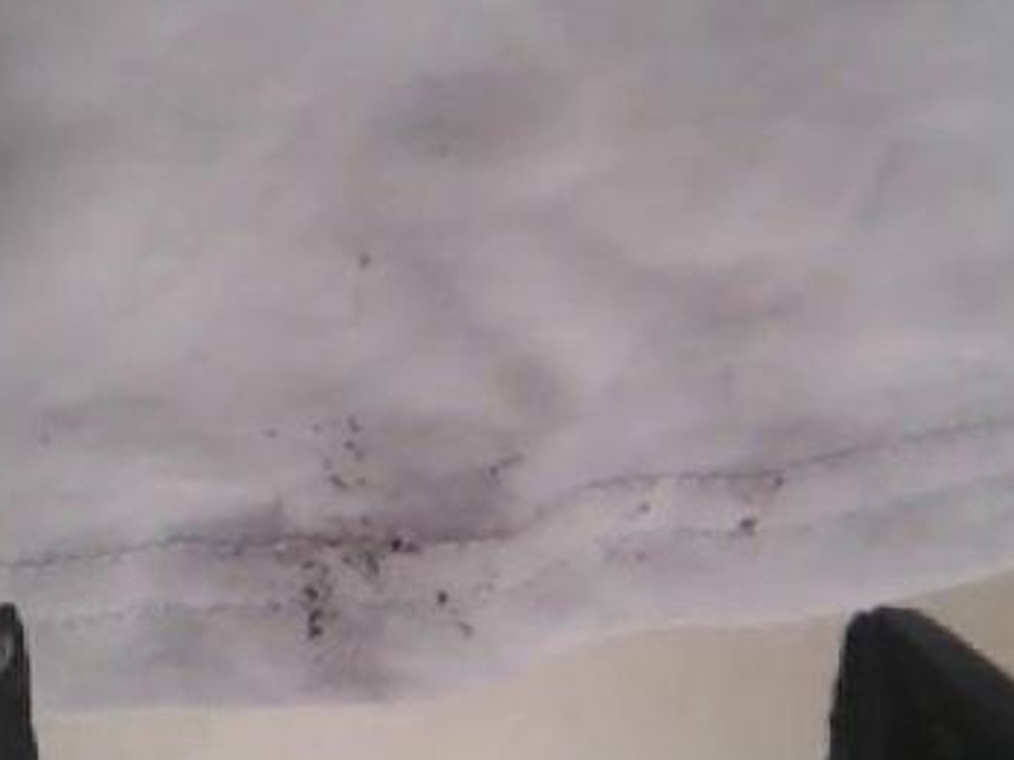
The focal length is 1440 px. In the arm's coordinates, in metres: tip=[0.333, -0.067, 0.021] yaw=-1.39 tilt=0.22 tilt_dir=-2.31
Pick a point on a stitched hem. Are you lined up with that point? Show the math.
Stitched hem: at (378, 577)
Going straight down, the gripper lands at: (381, 369)
Error right in the picture ~ 0.000 m
Error up in the picture ~ -0.029 m
Picture right, in the arm's axes = (cos(yaw), sin(yaw)) = (cos(-1.39), sin(-1.39)) = (0.180, -0.984)
Picture up, in the arm's axes = (-sin(yaw), cos(yaw)) = (0.984, 0.180)
Move = error right * picture right + error up * picture up = 0.000 * (0.180, -0.984) + (-0.029) * (0.984, 0.180) = (-0.029, -0.005) m
Target = tip + move = (0.333, -0.067) + (-0.029, -0.005) = (0.304, -0.072) m
Length of the move = sqrt((-0.029)**2 + (-0.005)**2) = 0.029 m
Lined up (within 0.02 m)? 0.029 >= 0.02, so no
